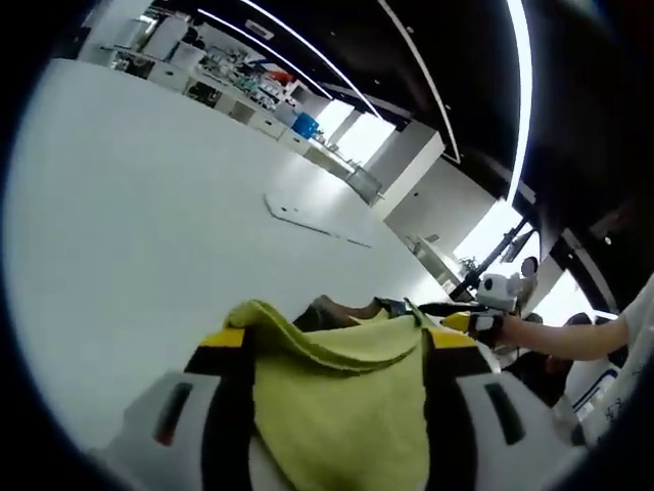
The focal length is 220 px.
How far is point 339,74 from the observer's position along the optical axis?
4.291 m

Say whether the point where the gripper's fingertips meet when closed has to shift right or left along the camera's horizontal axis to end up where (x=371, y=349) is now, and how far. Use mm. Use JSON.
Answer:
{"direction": "right", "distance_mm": 36}

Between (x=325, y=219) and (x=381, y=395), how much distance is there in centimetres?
34.9

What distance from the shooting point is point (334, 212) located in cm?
53.9

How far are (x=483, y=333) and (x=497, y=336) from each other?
35 millimetres

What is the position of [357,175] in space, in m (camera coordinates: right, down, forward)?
(0.303, -0.930, 3.064)

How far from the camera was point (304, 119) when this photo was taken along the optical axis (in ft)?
7.663

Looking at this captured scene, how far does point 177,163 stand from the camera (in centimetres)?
21.6

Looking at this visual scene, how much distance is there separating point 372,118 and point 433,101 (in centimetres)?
274.9

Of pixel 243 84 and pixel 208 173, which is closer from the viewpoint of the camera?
pixel 208 173

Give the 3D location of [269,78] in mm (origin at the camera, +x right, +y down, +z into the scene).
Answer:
(-1827, -4352, 4425)

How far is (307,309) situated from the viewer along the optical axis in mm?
192

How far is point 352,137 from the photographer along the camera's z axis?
574.1 centimetres

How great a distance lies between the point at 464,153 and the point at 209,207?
529.1 cm

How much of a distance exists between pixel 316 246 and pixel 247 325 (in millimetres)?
226

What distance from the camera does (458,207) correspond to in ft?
14.850

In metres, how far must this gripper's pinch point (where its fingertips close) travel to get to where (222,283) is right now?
0.093

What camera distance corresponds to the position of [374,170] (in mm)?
4657

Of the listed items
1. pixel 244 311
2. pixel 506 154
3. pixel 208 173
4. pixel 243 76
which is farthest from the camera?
pixel 243 76

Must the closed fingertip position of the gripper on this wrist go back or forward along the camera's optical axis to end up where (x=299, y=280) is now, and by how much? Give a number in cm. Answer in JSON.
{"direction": "forward", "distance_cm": 10.4}

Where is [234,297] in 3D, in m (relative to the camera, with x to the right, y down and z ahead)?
(-0.079, 0.045, 0.150)

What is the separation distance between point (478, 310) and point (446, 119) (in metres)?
4.149

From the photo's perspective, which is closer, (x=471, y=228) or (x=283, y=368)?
(x=283, y=368)

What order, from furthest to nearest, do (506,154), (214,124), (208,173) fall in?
(506,154)
(214,124)
(208,173)

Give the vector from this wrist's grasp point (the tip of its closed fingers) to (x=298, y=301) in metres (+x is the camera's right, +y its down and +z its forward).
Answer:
(-0.034, 0.010, 0.075)

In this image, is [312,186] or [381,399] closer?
[381,399]

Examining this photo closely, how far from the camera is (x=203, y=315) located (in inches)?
4.62
